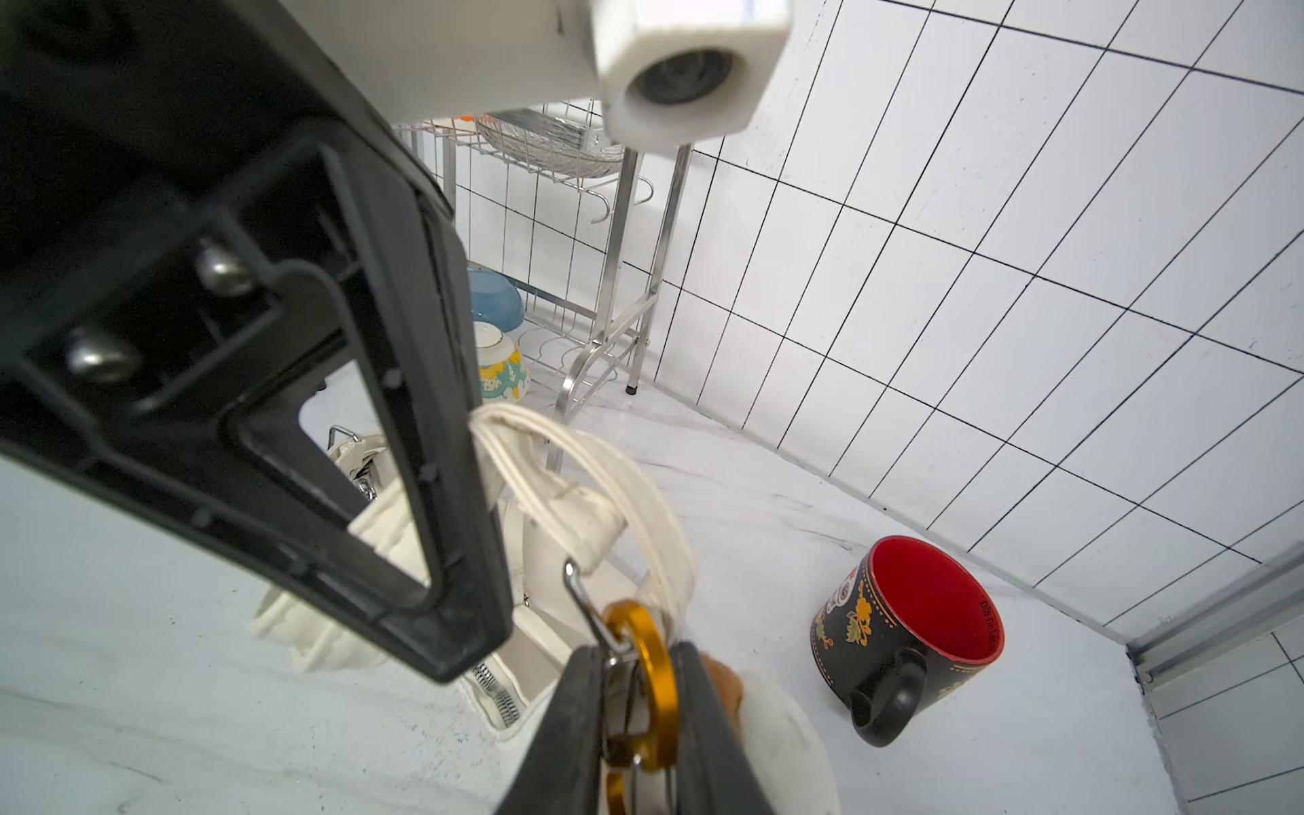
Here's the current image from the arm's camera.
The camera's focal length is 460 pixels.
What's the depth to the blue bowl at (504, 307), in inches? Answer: The blue bowl at (504, 307) sits about 23.5 inches away.
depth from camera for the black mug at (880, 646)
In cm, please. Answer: The black mug at (880, 646) sits about 35.2 centimetres away.
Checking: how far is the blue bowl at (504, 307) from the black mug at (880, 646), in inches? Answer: That's roughly 20.7 inches.
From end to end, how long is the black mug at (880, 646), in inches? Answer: Around 5.8 inches, longest side.
